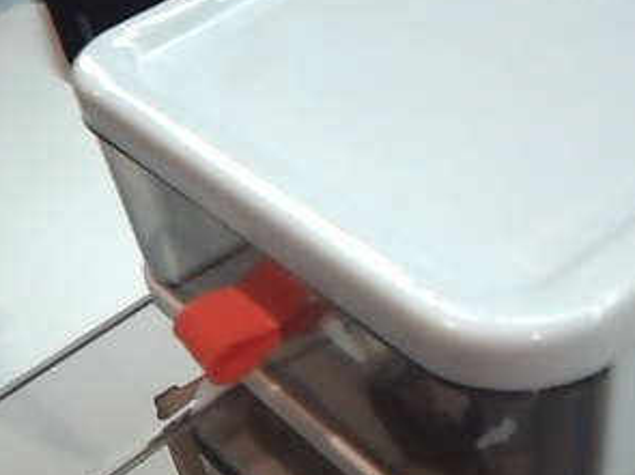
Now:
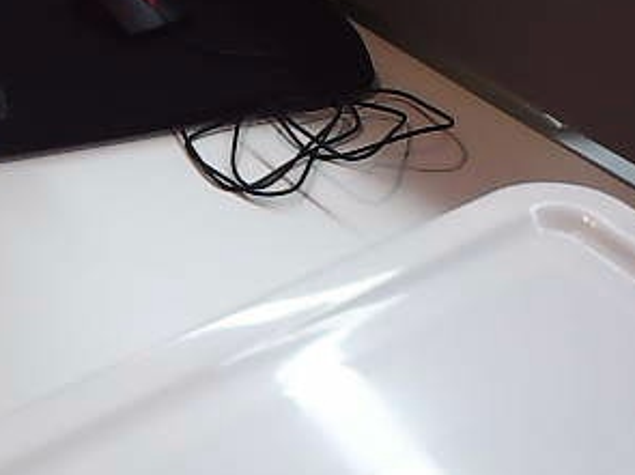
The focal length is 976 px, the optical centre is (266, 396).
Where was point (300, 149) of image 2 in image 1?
hidden
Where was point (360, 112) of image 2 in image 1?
out of view
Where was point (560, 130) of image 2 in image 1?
out of view
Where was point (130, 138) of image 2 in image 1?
hidden
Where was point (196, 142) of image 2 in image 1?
hidden
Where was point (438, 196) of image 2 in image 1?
hidden
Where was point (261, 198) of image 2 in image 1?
hidden
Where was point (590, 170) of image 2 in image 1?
out of view
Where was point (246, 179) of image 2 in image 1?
hidden
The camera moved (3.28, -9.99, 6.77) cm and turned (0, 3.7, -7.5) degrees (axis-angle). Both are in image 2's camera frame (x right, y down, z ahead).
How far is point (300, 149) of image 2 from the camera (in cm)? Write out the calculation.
Match in image 1: hidden, so can't triangulate
Estimated depth ≈ 65.0 cm
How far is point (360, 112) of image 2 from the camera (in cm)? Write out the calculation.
Match in image 1: out of view, so can't triangulate
Estimated depth ≈ 67.7 cm
